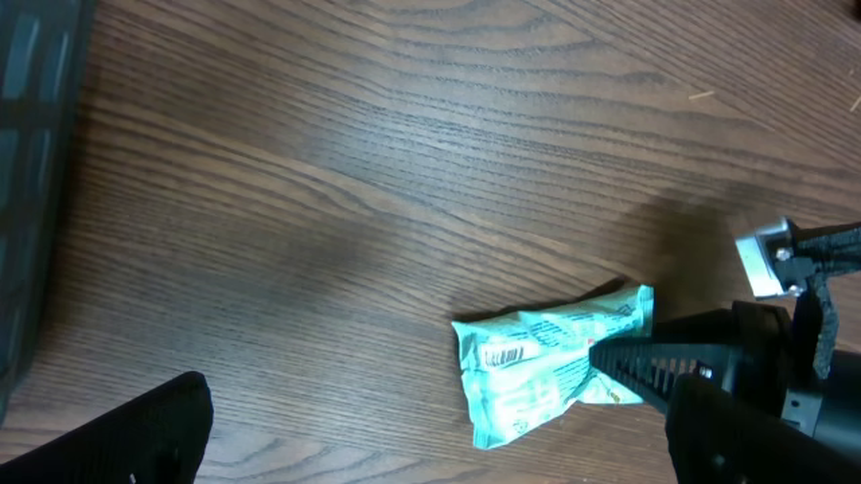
lateral correction for the teal packet: Right
the teal packet offset from the fingertips along pointing direction: 14.1 centimeters
